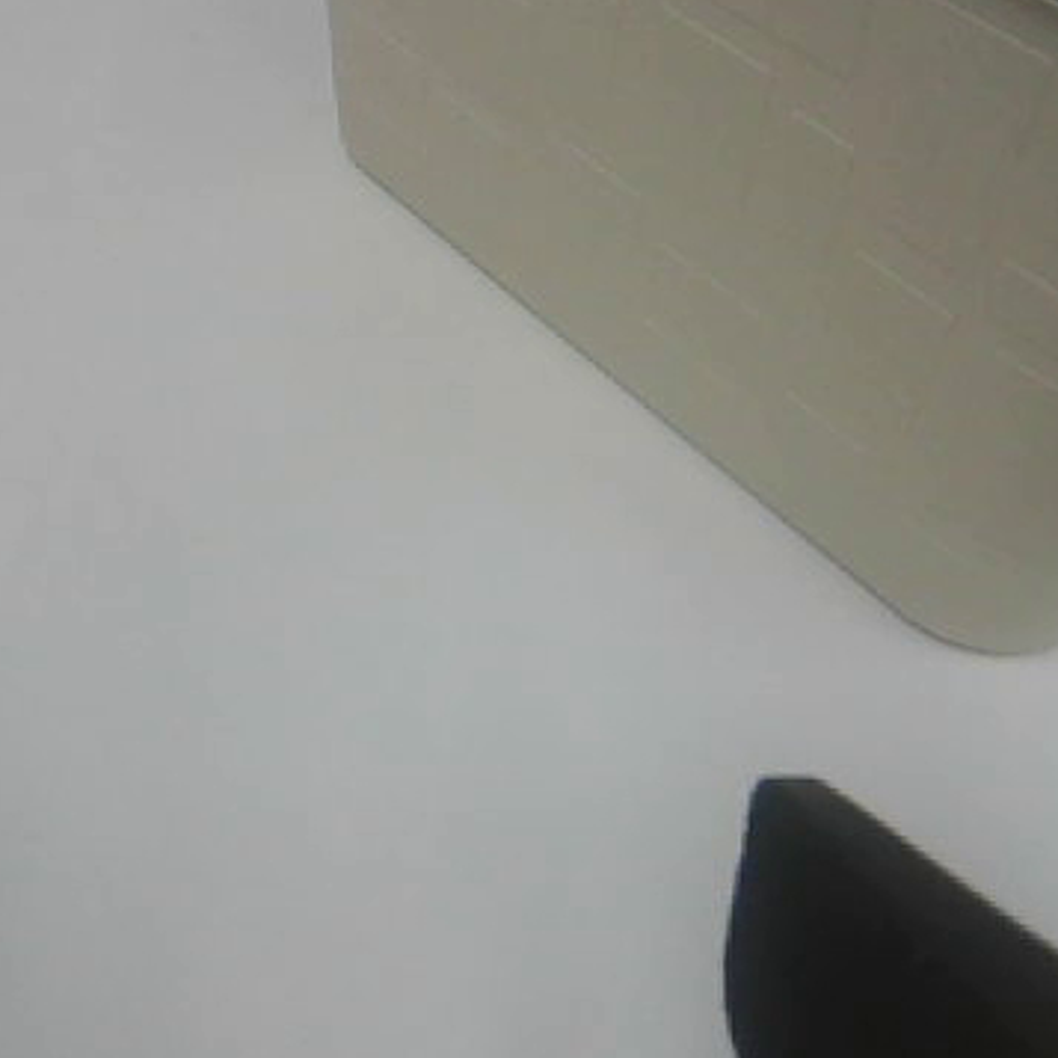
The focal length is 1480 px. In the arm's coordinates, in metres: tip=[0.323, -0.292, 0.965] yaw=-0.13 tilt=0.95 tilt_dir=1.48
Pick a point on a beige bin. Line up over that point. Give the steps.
Beige bin: at (875, 143)
Where the gripper would land: below the image
Error right in the image ≈ 0.120 m
Error up in the image ≈ 0.211 m
Image right, in the arm's axes = (cos(yaw), sin(yaw)) = (cos(-0.13), sin(-0.13)) = (0.992, -0.130)
Image up, in the arm's axes = (-sin(yaw), cos(yaw)) = (0.130, 0.992)
Move = error right × image right + error up × image up = 0.120 × (0.992, -0.130) + 0.211 × (0.130, 0.992) = (0.146, 0.194) m
Target = tip + move = (0.323, -0.292) + (0.146, 0.194) = (0.469, -0.098) m
Distance to move = √(0.146² + 0.194²) = 0.243 m
Already lined up (within 0.02 m)? 0.243 ≥ 0.02, so no
